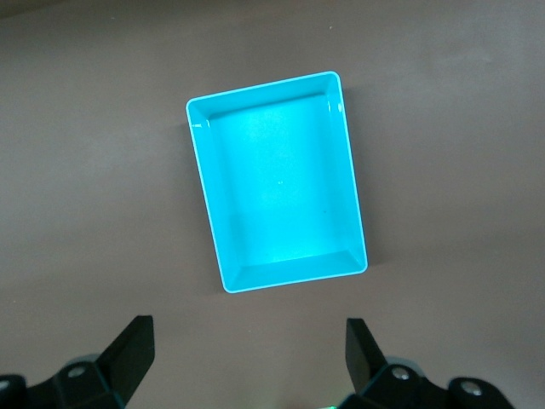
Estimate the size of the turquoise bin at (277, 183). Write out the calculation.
True span ≈ 32.0 cm
Edge pixels: (261, 85), (296, 282)
Apparent span = √((296 − 261)² + (282 − 85)²) = 200 px
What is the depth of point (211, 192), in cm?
55.2
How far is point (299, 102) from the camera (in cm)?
58.9
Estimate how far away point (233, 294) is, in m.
0.648
